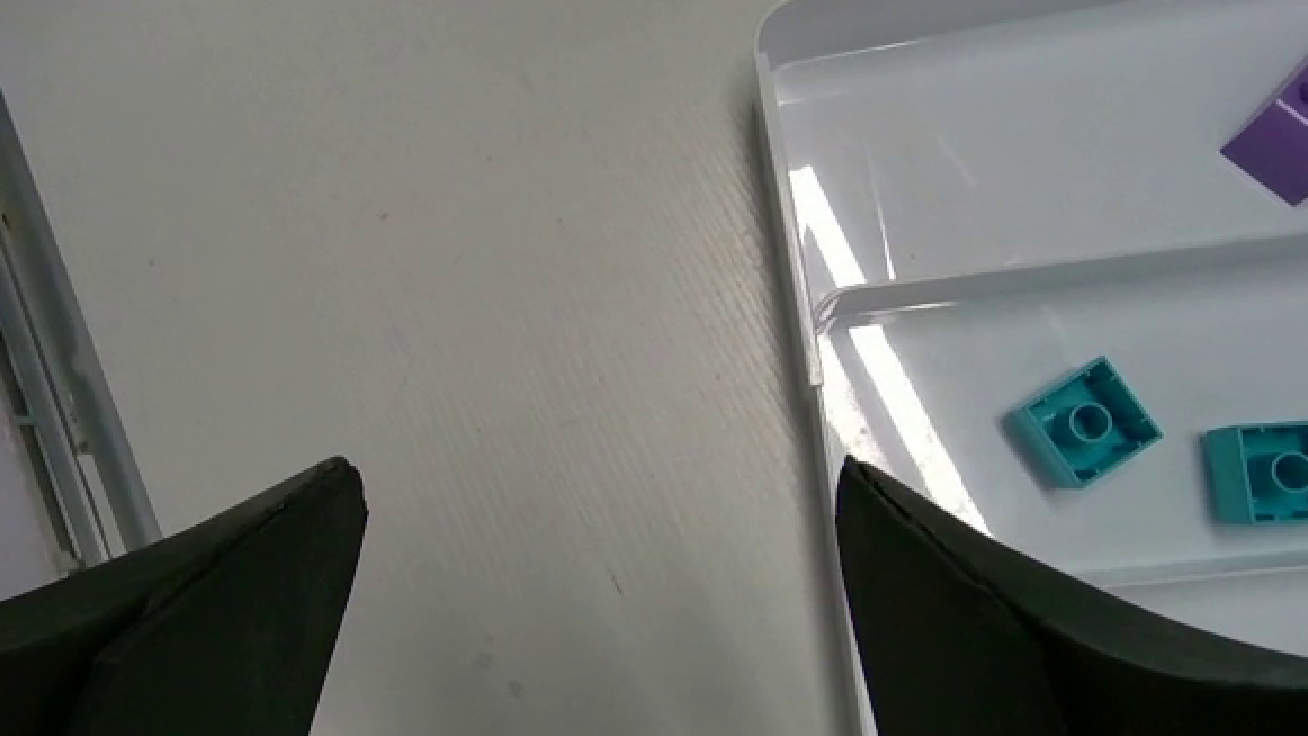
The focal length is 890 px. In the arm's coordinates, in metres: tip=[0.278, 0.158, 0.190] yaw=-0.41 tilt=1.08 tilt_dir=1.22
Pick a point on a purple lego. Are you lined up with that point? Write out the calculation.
Purple lego: pixel (1297, 145)
Spot straight below the gripper: (669, 520)
Offset right in the picture ≈ 0.215 m
Offset up in the picture ≈ 0.126 m
Picture right, in the arm's axes = (cos(yaw), sin(yaw)) = (cos(-0.41), sin(-0.41)) = (0.917, -0.399)
Picture up, in the arm's axes = (-sin(yaw), cos(yaw)) = (0.399, 0.917)
Move = offset right × picture right + offset up × picture up = 0.215 × (0.917, -0.399) + 0.126 × (0.399, 0.917) = (0.247, 0.030) m
Target = tip + move = (0.278, 0.158) + (0.247, 0.030) = (0.525, 0.188) m
Distance to move = √(0.247² + 0.030²) = 0.249 m
Lined up (within 0.02 m)? 0.249 ≥ 0.02, so no
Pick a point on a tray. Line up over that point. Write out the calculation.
Tray: pixel (1011, 203)
Spot straight below the gripper: (669, 520)
Offset right in the picture ≈ 0.126 m
Offset up in the picture ≈ 0.115 m
Picture right, in the arm's axes = (cos(yaw), sin(yaw)) = (cos(-0.41), sin(-0.41)) = (0.917, -0.399)
Picture up, in the arm's axes = (-sin(yaw), cos(yaw)) = (0.399, 0.917)
Move = offset right × picture right + offset up × picture up = 0.126 × (0.917, -0.399) + 0.115 × (0.399, 0.917) = (0.161, 0.055) m
Target = tip + move = (0.278, 0.158) + (0.161, 0.055) = (0.439, 0.213) m
Distance to move = √(0.161² + 0.055²) = 0.170 m
Lined up already (within 0.02 m)? 0.170 ≥ 0.02, so no
